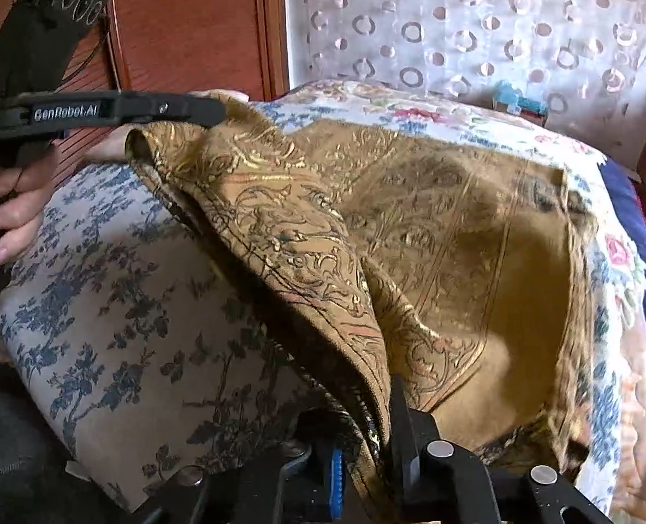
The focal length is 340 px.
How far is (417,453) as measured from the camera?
0.070m

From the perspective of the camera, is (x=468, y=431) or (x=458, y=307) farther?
(x=458, y=307)

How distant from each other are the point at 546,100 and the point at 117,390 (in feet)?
7.165

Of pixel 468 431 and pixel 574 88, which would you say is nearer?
pixel 468 431

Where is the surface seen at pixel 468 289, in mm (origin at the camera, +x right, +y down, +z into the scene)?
(75, 13, 163)

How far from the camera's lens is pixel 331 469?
0.069m

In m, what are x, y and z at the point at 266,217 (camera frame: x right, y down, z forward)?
(-0.018, -0.014, 0.106)

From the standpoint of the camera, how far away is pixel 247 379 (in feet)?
0.512

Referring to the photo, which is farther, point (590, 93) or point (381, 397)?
point (590, 93)

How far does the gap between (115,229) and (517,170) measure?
359 millimetres

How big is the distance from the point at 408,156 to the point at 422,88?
1942mm

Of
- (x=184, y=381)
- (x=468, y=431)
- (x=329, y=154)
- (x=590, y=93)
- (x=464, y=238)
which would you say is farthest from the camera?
(x=590, y=93)

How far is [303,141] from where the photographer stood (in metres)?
0.312

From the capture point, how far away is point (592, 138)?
1439 millimetres

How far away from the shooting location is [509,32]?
53.99 inches

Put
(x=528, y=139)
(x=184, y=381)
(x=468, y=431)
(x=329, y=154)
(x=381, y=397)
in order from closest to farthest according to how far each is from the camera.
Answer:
(x=381, y=397) → (x=468, y=431) → (x=184, y=381) → (x=329, y=154) → (x=528, y=139)

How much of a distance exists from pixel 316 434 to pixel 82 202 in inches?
15.15

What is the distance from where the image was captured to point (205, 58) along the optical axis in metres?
0.993

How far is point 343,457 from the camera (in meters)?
0.076

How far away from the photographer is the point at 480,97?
171.4 centimetres

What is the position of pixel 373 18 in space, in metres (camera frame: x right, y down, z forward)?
(0.250, -1.527, 1.688)

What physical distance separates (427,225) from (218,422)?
0.543 ft

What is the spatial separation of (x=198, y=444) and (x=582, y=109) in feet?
7.246
